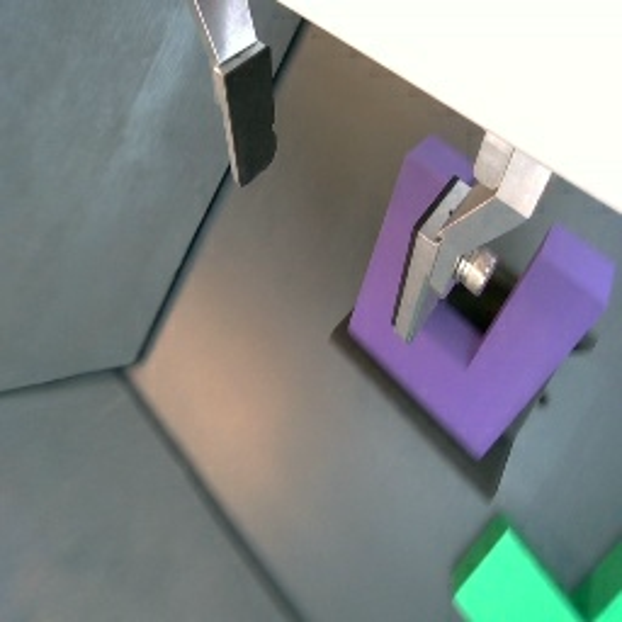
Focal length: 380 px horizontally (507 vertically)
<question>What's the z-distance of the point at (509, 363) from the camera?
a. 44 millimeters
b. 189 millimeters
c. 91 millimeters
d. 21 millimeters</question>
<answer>b</answer>
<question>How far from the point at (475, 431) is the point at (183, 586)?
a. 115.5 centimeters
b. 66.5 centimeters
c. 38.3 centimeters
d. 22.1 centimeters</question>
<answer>d</answer>
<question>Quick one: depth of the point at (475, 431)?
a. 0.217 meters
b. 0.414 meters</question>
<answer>a</answer>
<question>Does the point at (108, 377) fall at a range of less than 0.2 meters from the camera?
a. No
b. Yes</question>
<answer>a</answer>
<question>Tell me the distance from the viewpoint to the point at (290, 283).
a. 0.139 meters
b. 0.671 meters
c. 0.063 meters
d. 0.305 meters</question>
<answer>d</answer>
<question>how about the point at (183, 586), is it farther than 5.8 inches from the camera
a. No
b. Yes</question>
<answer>b</answer>
